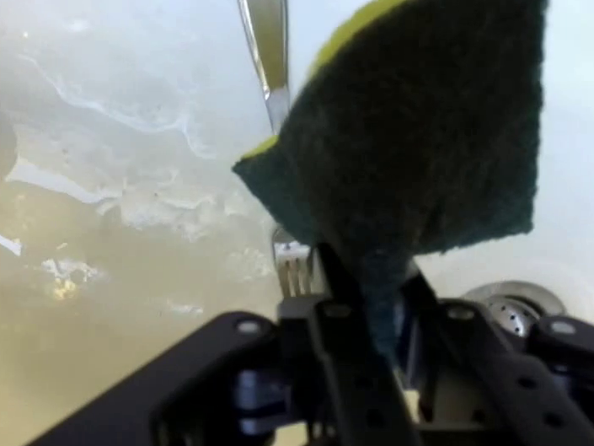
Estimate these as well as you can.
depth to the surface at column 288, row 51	322 millimeters
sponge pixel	column 420, row 130
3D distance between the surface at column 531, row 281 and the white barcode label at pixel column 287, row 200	Not in view
